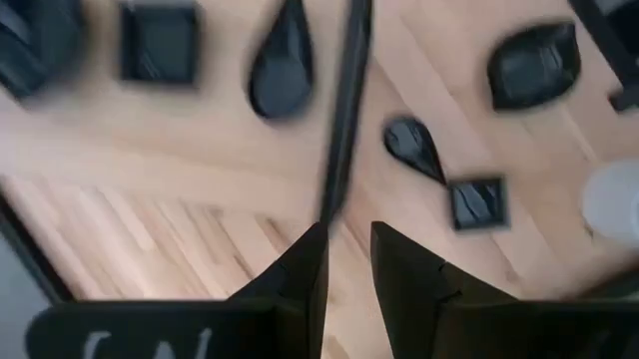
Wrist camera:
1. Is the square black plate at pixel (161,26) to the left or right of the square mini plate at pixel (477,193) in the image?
Left.
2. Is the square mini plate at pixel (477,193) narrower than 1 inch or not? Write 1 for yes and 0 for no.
0
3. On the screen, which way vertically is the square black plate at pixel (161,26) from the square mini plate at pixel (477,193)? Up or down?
Up.
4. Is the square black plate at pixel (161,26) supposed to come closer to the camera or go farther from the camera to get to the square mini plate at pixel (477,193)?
Farther.
